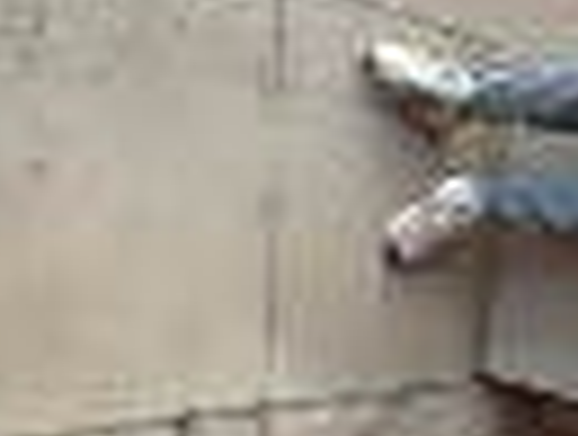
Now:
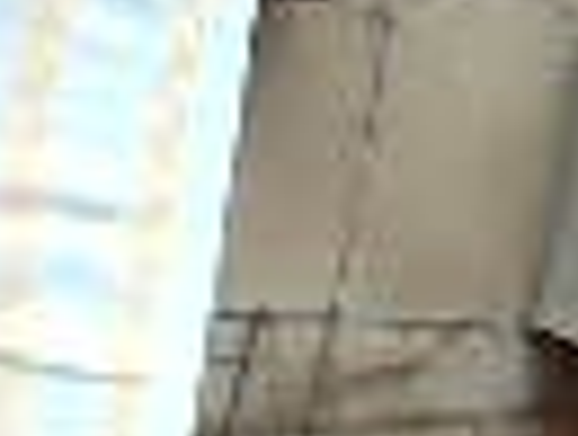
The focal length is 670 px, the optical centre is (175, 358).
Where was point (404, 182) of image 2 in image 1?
[318, 253]
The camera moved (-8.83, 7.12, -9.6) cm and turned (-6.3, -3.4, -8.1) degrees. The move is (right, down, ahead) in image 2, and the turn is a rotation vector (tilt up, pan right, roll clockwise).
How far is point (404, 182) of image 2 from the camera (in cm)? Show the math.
Match in image 1: (318, 253)
Lens distortion: too large to triangulate
Estimated depth ~ 130.9 cm
